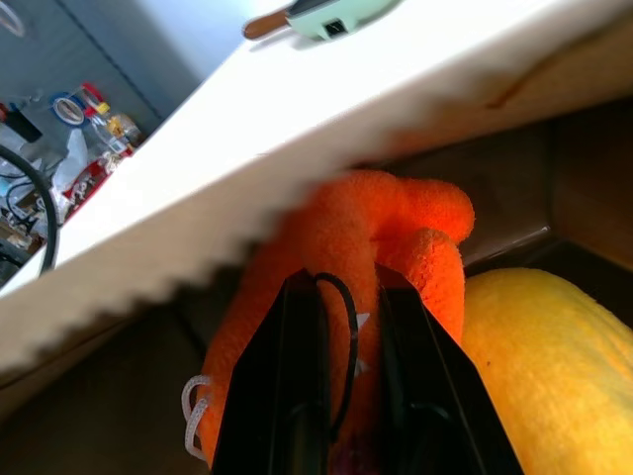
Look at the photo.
### I want to know how far the orange toy located at (366, 257) is from the camera.
I'd estimate 8.4 centimetres.

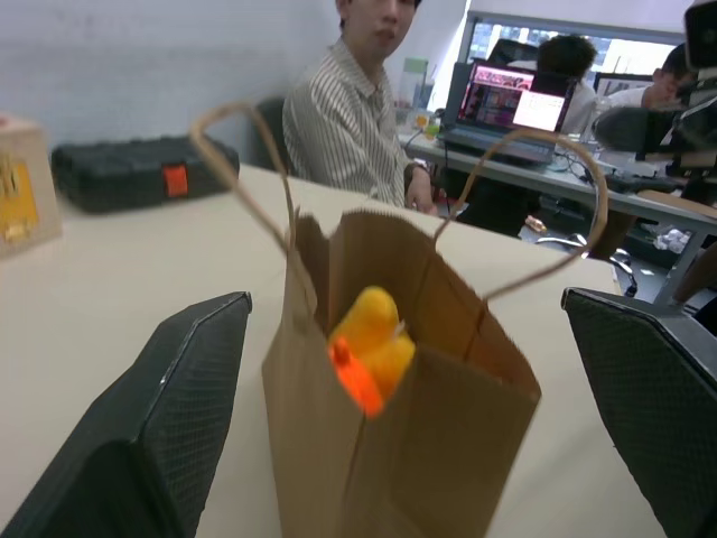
### I want to know how far the striped shirt located at (348, 117) is from the camera.
I'd estimate 114.3 centimetres.

